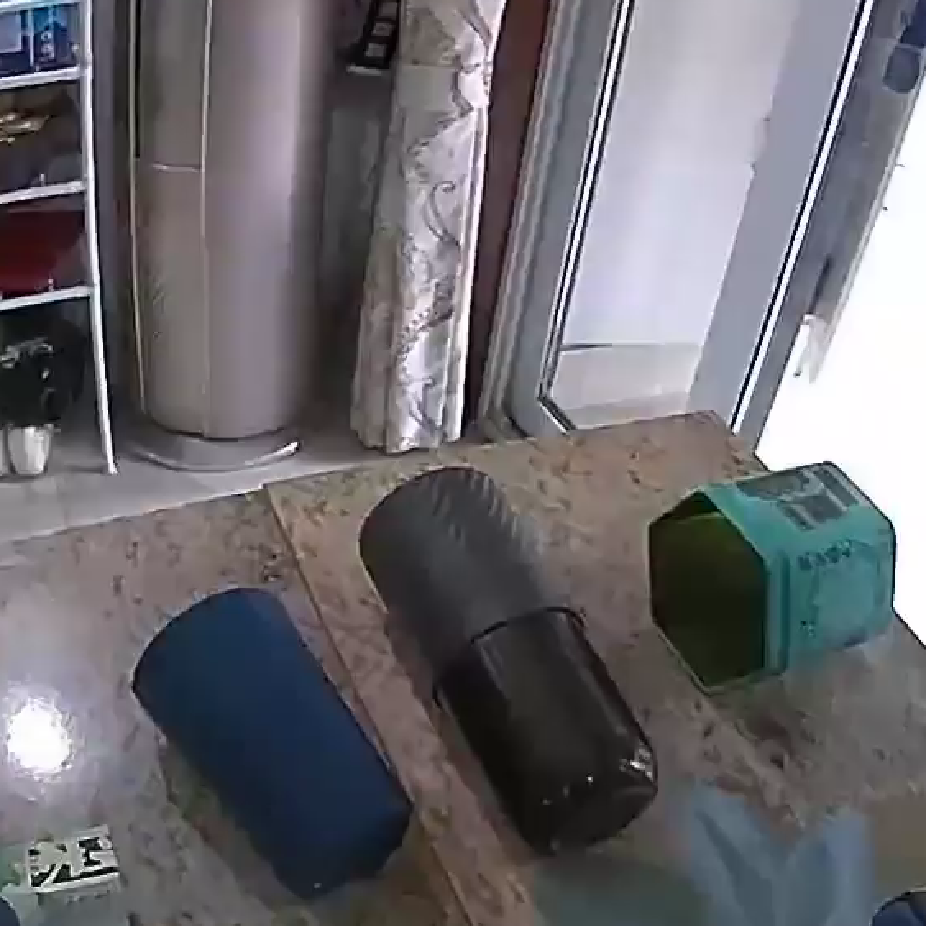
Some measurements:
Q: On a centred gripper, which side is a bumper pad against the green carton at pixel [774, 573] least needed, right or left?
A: left
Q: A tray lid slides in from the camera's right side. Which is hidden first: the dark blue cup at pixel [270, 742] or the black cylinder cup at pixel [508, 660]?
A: the black cylinder cup
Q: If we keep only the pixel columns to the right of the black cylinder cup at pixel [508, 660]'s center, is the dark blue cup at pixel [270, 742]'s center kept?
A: no
